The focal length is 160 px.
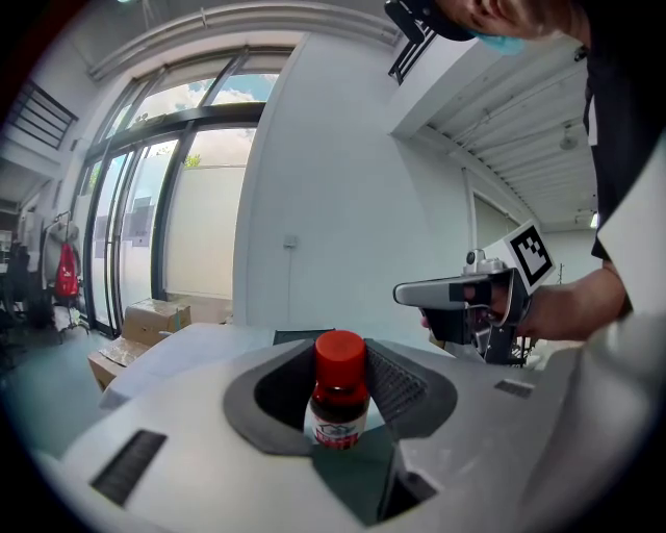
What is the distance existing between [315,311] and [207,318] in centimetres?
111.2

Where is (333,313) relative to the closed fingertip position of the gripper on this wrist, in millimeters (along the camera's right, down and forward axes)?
(-22, 310, 1023)

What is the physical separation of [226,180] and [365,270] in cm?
152.5

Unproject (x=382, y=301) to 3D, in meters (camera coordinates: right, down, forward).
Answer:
(0.381, 0.296, 1.226)

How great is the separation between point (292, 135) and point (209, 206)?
3.210 feet

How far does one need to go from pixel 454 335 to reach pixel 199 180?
2007 mm

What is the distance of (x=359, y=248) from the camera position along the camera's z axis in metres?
1.17

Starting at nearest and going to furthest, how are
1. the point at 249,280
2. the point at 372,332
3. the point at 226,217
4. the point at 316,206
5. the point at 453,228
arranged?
1. the point at 372,332
2. the point at 249,280
3. the point at 316,206
4. the point at 226,217
5. the point at 453,228

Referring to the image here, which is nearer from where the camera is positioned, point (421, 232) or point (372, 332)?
point (372, 332)

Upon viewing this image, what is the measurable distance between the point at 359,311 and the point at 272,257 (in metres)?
0.76

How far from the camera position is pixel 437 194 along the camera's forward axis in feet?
4.49

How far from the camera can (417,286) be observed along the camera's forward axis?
6.49 inches

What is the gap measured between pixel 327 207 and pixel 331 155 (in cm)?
45.4

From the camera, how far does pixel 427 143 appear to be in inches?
51.12

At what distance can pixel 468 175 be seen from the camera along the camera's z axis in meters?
1.50

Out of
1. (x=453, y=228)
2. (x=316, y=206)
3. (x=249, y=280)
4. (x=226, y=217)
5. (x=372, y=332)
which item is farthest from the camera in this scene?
(x=453, y=228)

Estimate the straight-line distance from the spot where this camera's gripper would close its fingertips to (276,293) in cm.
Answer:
102.6

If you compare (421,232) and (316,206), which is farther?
(421,232)

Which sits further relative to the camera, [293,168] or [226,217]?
[226,217]

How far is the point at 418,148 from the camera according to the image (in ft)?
4.31

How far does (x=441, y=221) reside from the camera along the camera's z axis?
1380 millimetres

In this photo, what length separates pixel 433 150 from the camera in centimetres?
137.0

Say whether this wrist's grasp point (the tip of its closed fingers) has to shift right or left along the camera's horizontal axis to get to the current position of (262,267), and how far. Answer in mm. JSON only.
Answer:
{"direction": "left", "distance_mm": 503}

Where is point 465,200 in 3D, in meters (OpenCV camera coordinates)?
(1.576, -0.784, 1.502)

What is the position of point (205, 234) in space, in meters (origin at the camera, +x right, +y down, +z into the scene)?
(-1.190, -0.278, 1.188)

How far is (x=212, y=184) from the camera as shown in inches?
46.56

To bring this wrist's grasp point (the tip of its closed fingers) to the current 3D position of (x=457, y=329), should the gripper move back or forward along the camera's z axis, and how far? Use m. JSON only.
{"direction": "forward", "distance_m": 0.052}
